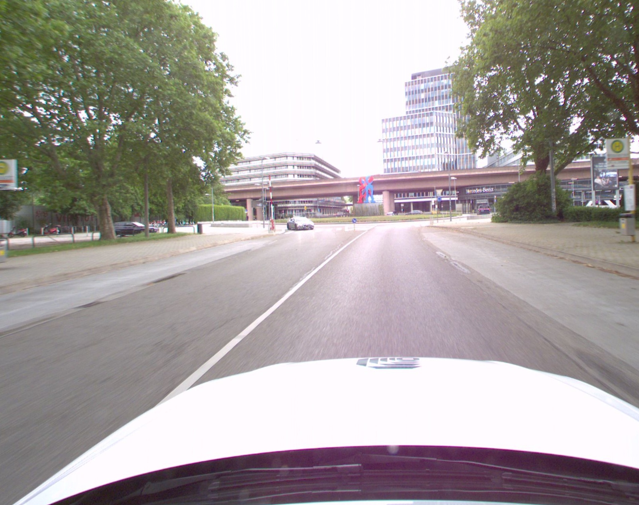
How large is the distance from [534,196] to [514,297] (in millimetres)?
26783

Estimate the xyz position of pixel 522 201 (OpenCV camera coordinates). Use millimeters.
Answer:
(17376, -4210, 30362)

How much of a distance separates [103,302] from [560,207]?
30.9 m

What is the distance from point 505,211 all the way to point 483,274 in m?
27.0

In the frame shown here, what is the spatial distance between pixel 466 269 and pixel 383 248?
702 cm

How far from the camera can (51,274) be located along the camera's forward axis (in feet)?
41.1

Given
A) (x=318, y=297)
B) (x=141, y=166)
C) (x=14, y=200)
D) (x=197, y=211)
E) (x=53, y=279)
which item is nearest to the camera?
(x=318, y=297)

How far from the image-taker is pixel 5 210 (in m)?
43.2

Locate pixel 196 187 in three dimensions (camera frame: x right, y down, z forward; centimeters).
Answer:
(-1094, -608, 3755)

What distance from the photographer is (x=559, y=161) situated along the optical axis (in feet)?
109

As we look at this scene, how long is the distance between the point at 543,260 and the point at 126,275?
12.4 meters

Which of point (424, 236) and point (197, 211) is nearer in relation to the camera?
point (424, 236)

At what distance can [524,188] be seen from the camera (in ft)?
103

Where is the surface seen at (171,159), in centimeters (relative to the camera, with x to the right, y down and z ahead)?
(-1001, -650, 2843)

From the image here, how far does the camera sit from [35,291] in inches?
434

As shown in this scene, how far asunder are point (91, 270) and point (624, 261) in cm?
1518

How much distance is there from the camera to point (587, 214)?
26177 millimetres

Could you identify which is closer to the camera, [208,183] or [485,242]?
[485,242]

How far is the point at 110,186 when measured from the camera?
28.7 meters

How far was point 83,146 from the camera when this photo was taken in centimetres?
2555

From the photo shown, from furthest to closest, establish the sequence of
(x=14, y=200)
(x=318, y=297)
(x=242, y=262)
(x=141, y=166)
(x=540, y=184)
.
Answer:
(x=14, y=200) → (x=540, y=184) → (x=141, y=166) → (x=242, y=262) → (x=318, y=297)

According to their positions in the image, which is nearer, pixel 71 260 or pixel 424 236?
pixel 71 260

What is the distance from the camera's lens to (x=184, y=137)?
93.8 ft
